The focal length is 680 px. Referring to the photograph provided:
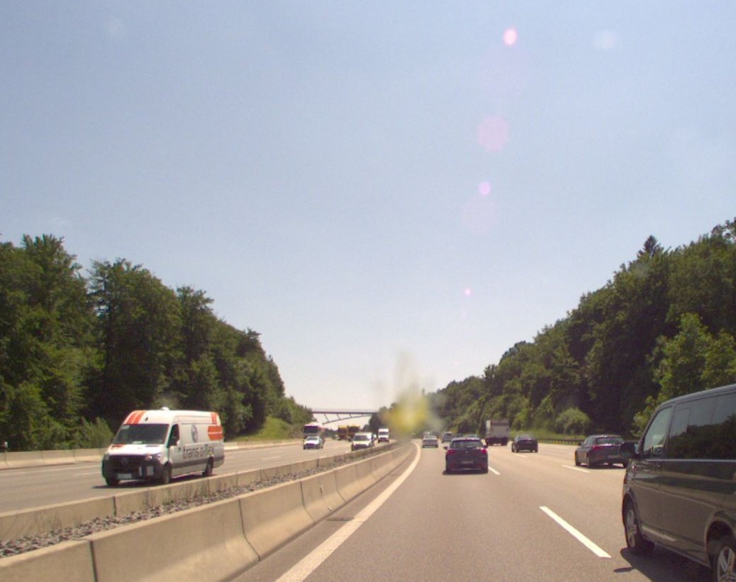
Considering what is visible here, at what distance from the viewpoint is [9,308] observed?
80.9 m

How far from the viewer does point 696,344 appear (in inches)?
2515

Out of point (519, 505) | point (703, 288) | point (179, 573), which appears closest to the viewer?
point (179, 573)

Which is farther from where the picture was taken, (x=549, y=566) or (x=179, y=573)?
(x=549, y=566)

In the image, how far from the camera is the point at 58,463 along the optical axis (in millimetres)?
42333

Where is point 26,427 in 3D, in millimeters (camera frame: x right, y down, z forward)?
(-36094, 14873, 76313)

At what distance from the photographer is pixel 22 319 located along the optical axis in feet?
279

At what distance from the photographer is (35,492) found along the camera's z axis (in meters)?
21.2

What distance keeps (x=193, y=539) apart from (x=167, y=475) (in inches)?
733

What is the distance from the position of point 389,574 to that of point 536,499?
8.70m

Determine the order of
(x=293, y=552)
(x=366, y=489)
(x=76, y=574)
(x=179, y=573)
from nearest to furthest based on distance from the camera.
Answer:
1. (x=76, y=574)
2. (x=179, y=573)
3. (x=293, y=552)
4. (x=366, y=489)

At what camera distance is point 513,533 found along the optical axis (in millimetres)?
9783

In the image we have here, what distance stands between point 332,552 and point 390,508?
5.61m

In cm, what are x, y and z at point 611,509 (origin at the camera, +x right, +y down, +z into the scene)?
(482, 419, 1251)

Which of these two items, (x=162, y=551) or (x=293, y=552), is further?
(x=293, y=552)

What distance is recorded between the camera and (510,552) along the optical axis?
826 cm

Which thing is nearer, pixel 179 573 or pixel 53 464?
pixel 179 573

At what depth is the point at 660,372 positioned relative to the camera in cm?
6956

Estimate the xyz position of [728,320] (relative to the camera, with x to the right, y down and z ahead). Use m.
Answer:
(39.29, 2.97, 71.12)

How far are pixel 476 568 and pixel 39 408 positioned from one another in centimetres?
8235

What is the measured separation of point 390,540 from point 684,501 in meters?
4.82

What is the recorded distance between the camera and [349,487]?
54.5 feet

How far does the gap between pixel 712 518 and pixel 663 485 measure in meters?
1.53
